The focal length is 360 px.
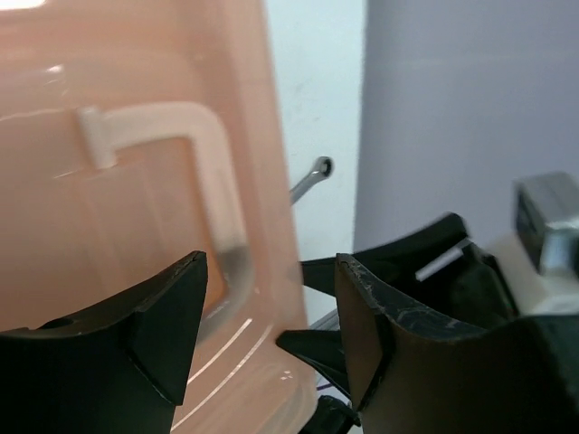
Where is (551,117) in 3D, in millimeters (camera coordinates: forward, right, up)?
(493, 377, 145)

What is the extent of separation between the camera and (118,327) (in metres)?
0.072

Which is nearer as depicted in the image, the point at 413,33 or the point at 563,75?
the point at 563,75

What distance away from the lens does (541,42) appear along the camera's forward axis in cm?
48.1

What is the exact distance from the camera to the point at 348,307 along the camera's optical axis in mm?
114

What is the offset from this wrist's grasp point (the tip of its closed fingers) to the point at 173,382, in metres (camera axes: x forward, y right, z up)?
(-0.045, -0.027, -0.031)

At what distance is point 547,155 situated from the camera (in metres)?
0.506

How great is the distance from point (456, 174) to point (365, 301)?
58.0cm

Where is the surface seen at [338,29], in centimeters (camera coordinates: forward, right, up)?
(53.2, 8.5, 28.8)

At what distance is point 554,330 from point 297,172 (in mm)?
505

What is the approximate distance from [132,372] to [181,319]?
3.4 cm

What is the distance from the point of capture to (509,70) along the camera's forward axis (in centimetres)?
51.2

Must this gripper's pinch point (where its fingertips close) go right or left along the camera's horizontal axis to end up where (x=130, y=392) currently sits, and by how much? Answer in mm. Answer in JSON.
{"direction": "left", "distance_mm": 28}

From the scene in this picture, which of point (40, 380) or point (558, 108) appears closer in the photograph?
point (40, 380)

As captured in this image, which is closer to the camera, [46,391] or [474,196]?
[46,391]

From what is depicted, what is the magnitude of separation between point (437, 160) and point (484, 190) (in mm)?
90

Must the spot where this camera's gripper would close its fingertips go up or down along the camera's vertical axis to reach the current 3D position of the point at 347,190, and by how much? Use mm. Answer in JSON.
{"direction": "up", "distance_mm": 71}

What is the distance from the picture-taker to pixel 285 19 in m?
0.448

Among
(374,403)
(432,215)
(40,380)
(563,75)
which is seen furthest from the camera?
(432,215)

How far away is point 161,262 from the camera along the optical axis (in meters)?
0.205

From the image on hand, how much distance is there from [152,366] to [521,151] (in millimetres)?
603

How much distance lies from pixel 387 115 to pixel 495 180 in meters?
0.214

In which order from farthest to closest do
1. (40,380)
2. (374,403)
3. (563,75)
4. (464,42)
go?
(464,42)
(563,75)
(374,403)
(40,380)

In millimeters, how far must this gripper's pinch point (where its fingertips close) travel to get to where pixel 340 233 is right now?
523

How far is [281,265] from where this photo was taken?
250 millimetres

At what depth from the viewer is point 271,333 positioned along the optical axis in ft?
0.807

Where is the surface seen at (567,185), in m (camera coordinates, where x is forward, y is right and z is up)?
(0.177, 0.144, 0.017)
